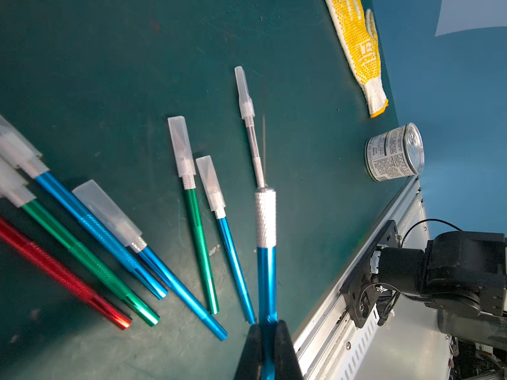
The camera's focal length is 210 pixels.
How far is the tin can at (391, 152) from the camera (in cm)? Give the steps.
Physical size: about 8.8 cm
Edges: (365, 157), (423, 147)
Size in the image = sqrt((423 - 365)^2 + (157 - 147)^2) = 59 px
Distance from the camera = focal length * physical size / size in the image = 210 * 8.8 / 59 = 31.3 cm
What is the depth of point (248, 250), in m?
0.19
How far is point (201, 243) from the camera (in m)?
0.16
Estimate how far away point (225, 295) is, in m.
0.18
